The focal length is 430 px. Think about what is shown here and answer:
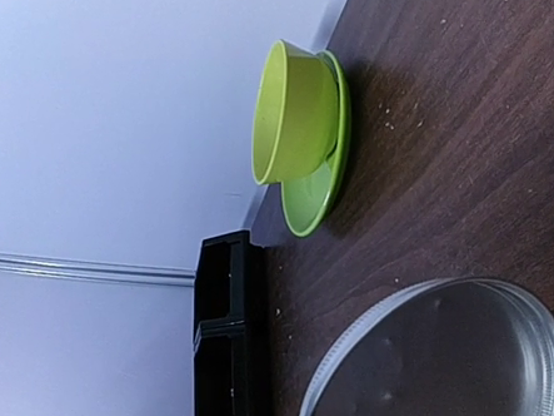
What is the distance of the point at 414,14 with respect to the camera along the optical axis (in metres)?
0.218

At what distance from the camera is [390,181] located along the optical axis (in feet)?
0.776

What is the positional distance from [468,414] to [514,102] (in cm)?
11.3

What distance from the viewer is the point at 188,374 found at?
0.784 m

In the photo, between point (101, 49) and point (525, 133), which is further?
point (101, 49)

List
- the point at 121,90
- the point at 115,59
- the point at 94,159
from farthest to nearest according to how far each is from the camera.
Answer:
the point at 94,159 → the point at 121,90 → the point at 115,59

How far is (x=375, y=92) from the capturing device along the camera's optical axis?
0.864 feet

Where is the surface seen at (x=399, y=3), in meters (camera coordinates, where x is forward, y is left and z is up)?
(0.236, -0.075, 0.128)

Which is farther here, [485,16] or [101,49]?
[101,49]

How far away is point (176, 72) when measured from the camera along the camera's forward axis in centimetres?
42.1

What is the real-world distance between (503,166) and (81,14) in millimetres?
377

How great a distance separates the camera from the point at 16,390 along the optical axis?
0.668 metres

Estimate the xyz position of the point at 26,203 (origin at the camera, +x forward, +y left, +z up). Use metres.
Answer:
(0.624, 0.417, 0.009)

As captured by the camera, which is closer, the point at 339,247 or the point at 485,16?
the point at 485,16

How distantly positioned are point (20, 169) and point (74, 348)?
39.3cm

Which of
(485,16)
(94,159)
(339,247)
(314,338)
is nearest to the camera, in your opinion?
(485,16)

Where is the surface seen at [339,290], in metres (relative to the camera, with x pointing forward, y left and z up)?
(0.295, -0.044, -0.058)

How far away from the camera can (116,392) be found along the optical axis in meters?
0.727

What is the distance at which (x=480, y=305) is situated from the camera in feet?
0.348

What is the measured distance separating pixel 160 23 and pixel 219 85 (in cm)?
9.9

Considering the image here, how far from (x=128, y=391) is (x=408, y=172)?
730 millimetres

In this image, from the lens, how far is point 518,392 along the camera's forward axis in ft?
0.354

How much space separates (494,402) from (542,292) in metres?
0.041
